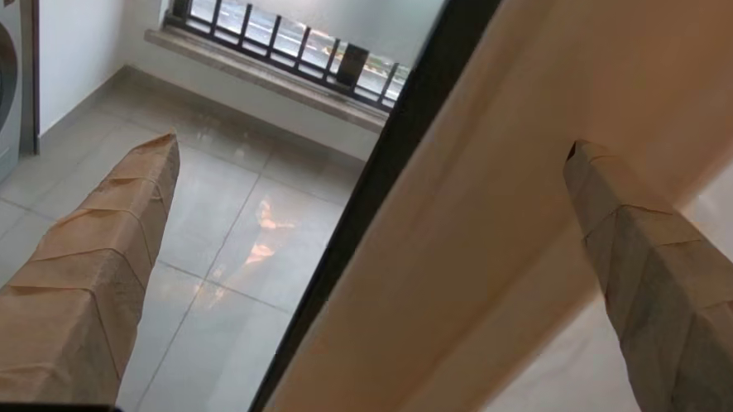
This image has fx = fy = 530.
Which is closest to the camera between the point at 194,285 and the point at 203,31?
point at 194,285
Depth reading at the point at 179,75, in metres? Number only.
2.1
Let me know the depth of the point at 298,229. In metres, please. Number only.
1.9
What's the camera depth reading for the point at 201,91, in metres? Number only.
2.1
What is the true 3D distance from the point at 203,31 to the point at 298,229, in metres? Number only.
0.9
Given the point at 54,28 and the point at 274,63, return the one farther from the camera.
point at 274,63
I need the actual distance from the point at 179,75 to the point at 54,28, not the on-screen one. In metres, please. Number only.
0.6
